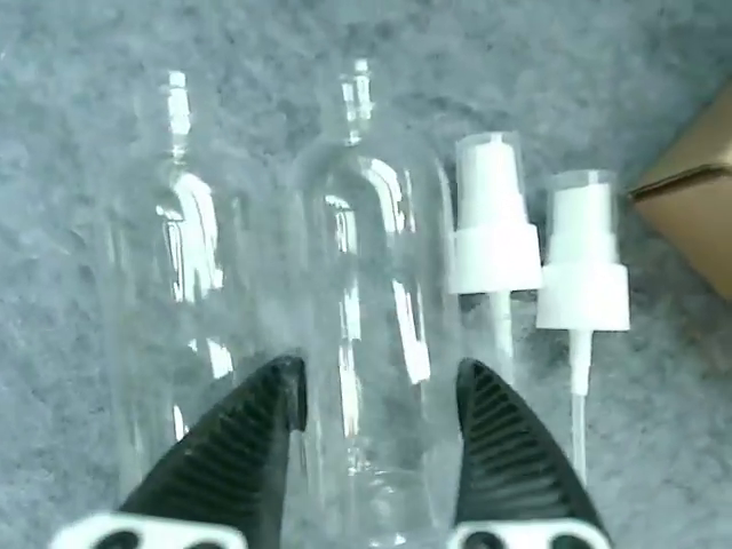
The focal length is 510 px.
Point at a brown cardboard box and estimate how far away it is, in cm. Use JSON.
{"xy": [682, 197], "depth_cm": 12.4}
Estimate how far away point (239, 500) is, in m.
0.085
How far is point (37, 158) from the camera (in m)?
0.148
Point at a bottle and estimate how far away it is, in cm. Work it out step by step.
Position in the image: (372, 233)
Edges: (309, 306), (456, 297)
Size in pixels = sqrt((456 - 309)**2 + (306 - 297)**2) = 147 px
Real size ~ 4.2 cm
Depth = focal length * real size / size in pixels = 510 * 4.2 / 147 = 14.6 cm
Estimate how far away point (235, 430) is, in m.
0.098
